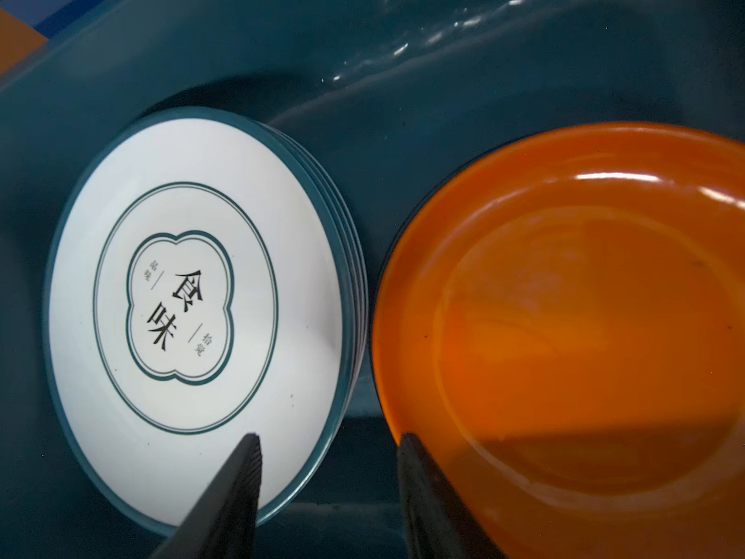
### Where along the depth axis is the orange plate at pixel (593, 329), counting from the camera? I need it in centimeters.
12.0 cm

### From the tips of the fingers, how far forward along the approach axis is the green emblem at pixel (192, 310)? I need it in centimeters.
6.6 cm

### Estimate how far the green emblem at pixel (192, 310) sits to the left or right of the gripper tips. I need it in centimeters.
left: 6.4 cm

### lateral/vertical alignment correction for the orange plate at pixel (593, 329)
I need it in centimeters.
right: 10.3 cm and up: 1.5 cm

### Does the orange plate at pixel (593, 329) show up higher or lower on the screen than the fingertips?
higher

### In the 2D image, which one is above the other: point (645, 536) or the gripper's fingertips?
the gripper's fingertips

